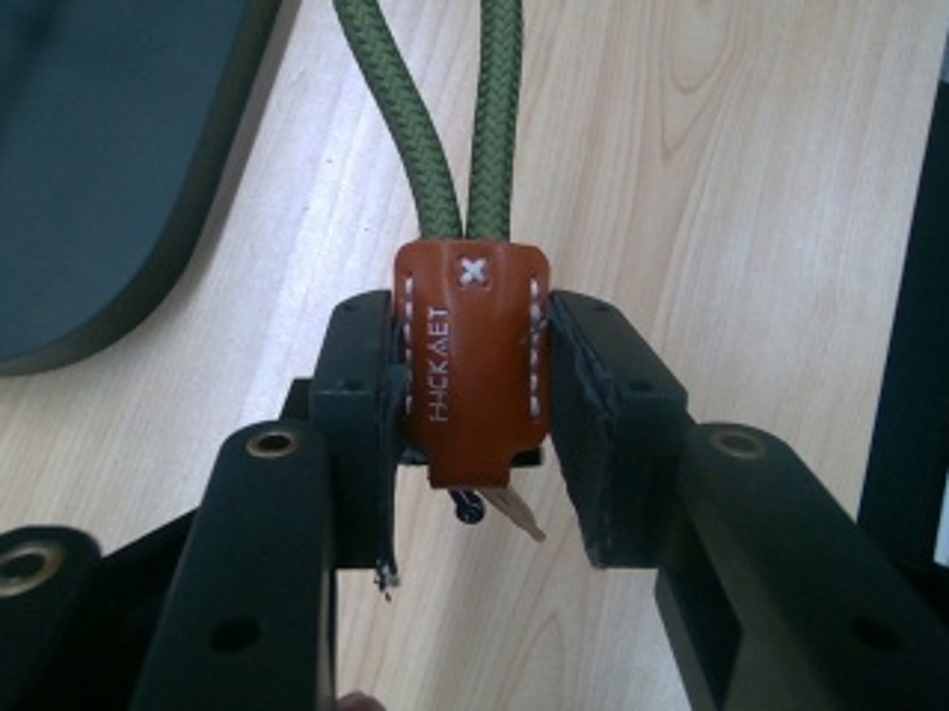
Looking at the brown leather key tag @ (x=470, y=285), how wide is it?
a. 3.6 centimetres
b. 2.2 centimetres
b.
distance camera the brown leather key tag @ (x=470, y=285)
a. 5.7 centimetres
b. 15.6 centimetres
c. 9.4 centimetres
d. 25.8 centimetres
c.
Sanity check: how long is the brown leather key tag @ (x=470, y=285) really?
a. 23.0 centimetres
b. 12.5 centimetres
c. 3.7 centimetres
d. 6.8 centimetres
c.
